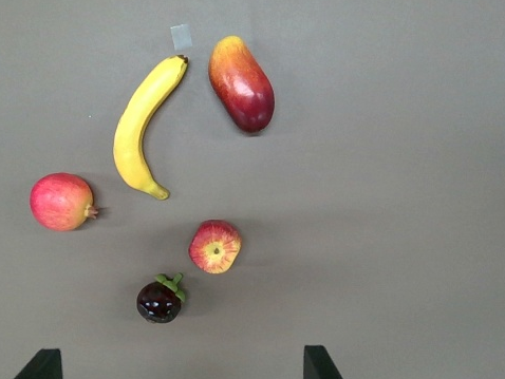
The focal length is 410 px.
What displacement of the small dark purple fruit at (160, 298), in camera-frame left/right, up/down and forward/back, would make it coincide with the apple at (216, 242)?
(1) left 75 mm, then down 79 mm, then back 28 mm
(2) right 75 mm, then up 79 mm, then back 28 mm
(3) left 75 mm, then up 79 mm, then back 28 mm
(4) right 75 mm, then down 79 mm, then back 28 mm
2
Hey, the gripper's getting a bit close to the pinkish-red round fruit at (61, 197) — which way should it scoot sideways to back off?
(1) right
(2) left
1
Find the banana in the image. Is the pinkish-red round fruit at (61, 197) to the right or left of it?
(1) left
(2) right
1
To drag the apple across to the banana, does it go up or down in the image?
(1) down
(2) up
2
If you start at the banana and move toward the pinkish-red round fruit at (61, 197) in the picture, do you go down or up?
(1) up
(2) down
2
